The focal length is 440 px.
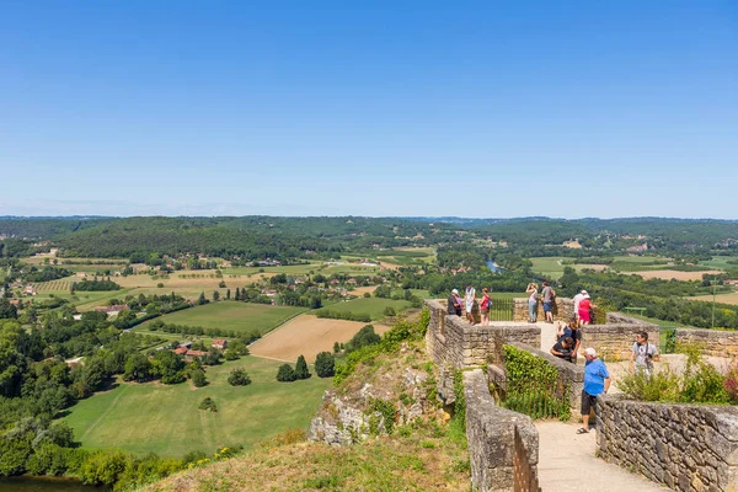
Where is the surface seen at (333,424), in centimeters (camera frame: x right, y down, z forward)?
(-108, 553, 1366)

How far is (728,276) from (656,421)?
256ft

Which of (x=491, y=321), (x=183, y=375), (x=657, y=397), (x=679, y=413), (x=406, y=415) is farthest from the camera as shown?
(x=183, y=375)

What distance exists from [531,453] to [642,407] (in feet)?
6.39

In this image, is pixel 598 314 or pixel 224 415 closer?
pixel 598 314

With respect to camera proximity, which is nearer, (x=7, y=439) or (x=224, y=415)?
(x=7, y=439)

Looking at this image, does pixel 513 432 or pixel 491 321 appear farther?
pixel 491 321

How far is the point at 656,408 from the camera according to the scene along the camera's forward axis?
600cm

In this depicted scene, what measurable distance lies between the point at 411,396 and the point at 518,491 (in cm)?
709

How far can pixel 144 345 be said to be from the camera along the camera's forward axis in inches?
3145

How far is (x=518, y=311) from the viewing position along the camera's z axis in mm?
16438

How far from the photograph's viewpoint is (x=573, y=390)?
907 cm

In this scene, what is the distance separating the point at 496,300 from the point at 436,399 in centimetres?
587

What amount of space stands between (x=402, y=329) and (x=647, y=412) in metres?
10.3

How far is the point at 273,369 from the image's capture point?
220 feet

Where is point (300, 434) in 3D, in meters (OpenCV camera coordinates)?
(-3.13, 8.67, 20.30)

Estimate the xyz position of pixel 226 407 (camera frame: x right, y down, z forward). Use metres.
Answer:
(-17.69, 20.14, 55.03)

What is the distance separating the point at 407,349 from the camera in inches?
598

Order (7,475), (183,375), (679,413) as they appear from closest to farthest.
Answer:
(679,413), (7,475), (183,375)

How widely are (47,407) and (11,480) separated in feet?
71.3

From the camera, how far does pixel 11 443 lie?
1507 inches

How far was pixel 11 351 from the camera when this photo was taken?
224 feet

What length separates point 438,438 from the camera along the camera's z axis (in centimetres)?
1063
